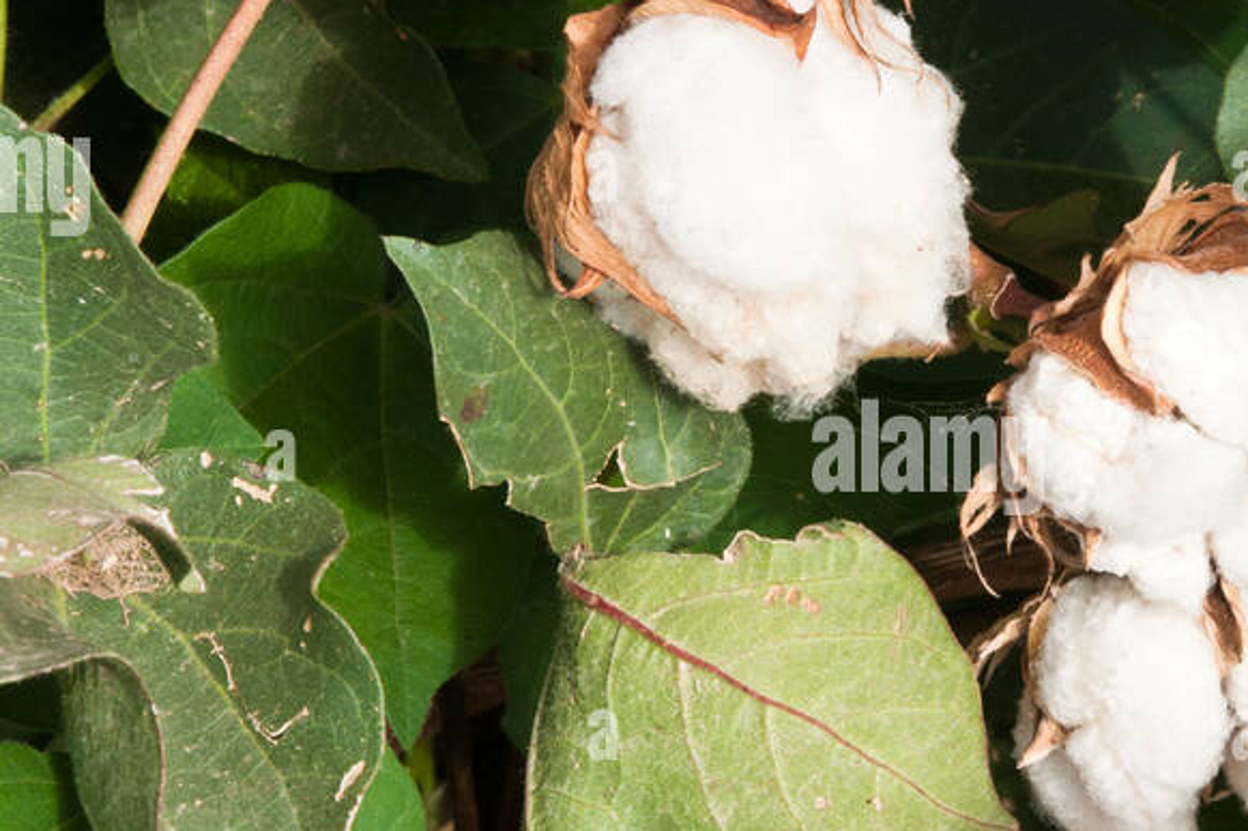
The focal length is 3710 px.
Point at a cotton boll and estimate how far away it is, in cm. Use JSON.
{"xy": [774, 198], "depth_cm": 54.1}
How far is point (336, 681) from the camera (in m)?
0.558
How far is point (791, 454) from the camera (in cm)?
64.2
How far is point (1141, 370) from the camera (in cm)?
56.0
